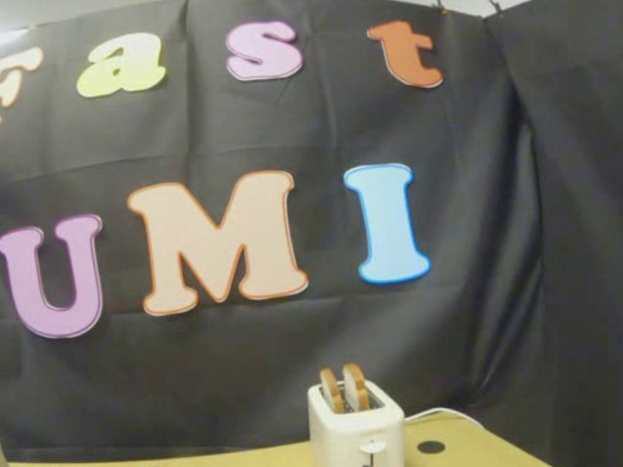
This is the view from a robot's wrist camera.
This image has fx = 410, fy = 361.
### Which of the two, the spot at (x=497, y=228) or the spot at (x=69, y=164), is further from the camera?
the spot at (x=497, y=228)

### Can you tell me whether the spot at (x=458, y=461) or the spot at (x=15, y=53) is closer to the camera?
the spot at (x=458, y=461)

### What is the depth value of the spot at (x=88, y=174)?
80.6 cm

### Please tell me the depth of the spot at (x=325, y=348) as seen from the camera.
86.9 cm

### Give me the depth of the spot at (x=199, y=160).
88.6 cm

